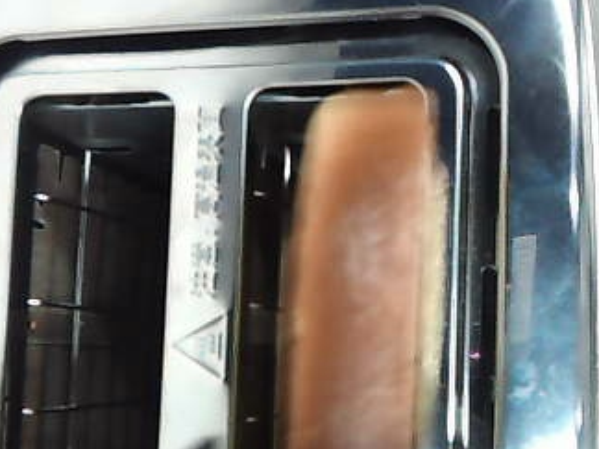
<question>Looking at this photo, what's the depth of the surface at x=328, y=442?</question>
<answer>About 4.9 inches</answer>
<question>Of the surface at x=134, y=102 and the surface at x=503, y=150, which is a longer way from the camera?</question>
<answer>The surface at x=134, y=102</answer>
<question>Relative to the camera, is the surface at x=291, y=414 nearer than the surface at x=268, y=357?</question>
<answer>Yes</answer>
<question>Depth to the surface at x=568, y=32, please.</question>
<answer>About 6.4 inches</answer>
